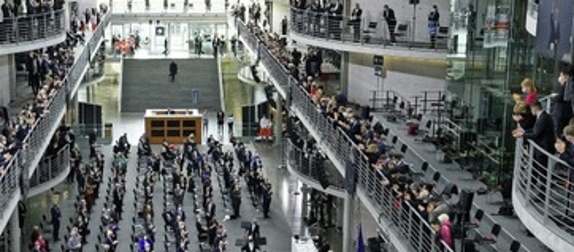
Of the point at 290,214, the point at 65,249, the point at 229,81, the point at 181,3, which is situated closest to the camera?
the point at 65,249

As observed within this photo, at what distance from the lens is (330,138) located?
18793mm

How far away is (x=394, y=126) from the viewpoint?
1970cm

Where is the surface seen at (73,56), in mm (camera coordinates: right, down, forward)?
(-6626, -2167, 27061)

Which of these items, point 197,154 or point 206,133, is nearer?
point 197,154

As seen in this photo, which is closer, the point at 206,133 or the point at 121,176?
the point at 121,176

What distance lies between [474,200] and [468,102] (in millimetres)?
2990

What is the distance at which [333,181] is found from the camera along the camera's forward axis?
19227 mm

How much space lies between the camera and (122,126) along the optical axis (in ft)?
114

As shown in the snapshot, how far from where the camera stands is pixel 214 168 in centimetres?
2715

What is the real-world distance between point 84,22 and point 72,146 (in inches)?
494

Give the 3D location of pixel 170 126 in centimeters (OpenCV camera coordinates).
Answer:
(-412, 0, 3105)

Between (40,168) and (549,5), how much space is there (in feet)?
45.9

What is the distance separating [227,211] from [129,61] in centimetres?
2105

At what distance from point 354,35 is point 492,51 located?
22.4 ft

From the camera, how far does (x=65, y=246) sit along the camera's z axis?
18.7 m

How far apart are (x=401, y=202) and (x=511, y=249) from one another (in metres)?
2.32

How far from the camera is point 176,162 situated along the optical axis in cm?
2649

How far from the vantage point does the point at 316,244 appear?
18901 mm

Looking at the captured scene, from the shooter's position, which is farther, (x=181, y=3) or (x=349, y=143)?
(x=181, y=3)

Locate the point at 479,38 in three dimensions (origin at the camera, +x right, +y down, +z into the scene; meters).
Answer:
(3.45, -1.57, 16.12)

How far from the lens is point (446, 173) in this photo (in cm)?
1566

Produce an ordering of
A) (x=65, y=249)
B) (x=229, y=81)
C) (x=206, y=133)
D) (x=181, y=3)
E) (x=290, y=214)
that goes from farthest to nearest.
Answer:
(x=181, y=3) → (x=229, y=81) → (x=206, y=133) → (x=290, y=214) → (x=65, y=249)
